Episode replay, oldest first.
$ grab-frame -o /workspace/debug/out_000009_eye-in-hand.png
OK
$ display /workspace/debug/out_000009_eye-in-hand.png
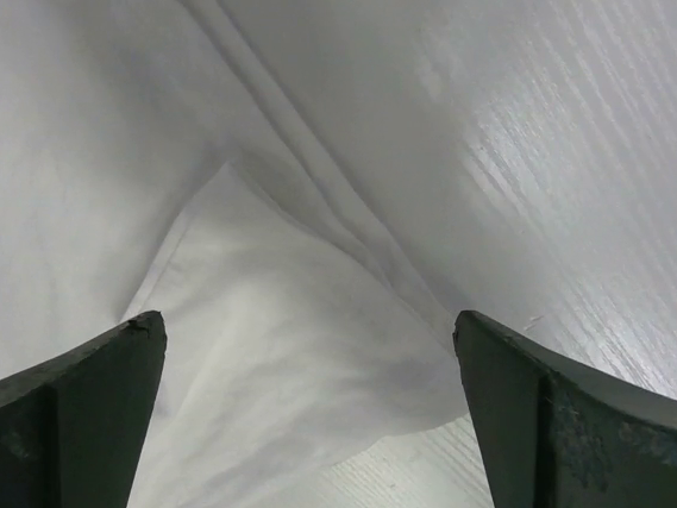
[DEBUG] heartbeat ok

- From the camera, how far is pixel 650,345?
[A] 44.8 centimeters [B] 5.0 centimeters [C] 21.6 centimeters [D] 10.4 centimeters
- C
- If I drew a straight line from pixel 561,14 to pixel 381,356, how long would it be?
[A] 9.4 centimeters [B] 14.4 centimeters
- B
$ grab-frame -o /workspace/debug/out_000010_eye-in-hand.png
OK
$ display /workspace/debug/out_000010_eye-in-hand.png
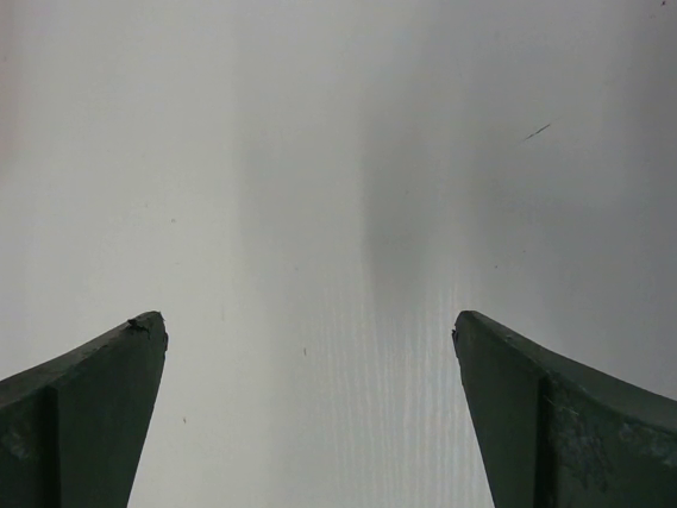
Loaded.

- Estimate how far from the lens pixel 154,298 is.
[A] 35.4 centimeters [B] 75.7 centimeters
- A
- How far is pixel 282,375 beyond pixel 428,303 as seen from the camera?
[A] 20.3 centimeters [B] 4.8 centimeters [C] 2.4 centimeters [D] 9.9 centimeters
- B
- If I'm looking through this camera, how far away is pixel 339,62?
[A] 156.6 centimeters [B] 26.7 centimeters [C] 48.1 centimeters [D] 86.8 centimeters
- B
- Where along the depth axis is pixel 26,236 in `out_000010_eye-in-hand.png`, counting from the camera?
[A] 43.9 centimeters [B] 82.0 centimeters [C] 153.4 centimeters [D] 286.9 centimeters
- A
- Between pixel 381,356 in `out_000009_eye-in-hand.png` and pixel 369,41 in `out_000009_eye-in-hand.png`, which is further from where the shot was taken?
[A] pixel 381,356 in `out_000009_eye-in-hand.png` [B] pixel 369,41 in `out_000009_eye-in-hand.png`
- A
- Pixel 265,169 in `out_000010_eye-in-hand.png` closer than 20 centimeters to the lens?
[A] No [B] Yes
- A
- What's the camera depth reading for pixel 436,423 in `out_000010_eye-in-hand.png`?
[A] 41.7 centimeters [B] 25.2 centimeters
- B
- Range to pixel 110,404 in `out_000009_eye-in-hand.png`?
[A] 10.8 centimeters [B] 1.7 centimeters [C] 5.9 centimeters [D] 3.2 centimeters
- A
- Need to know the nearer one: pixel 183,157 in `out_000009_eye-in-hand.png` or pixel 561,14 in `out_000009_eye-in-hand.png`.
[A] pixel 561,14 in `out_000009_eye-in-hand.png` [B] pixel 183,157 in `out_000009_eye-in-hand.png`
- A
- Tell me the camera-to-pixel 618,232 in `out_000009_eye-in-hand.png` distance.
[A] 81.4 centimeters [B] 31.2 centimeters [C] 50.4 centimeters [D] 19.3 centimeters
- D
